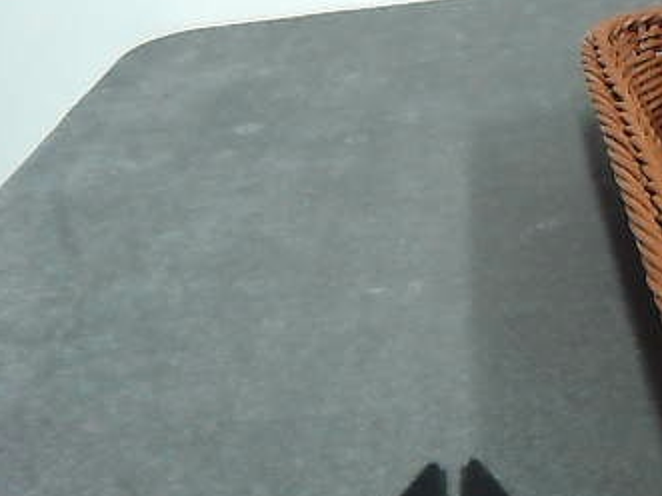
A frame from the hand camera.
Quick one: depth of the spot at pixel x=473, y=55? 59.8 centimeters
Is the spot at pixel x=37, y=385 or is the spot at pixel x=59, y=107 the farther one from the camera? the spot at pixel x=59, y=107
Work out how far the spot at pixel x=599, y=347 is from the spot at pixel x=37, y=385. 21.3 centimeters
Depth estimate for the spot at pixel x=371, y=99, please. 56.0 centimeters
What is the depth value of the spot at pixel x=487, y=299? 35.5 centimeters
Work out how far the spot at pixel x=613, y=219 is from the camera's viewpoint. 38.5 centimeters
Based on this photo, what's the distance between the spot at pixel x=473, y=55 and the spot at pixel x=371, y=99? 8.7 centimeters
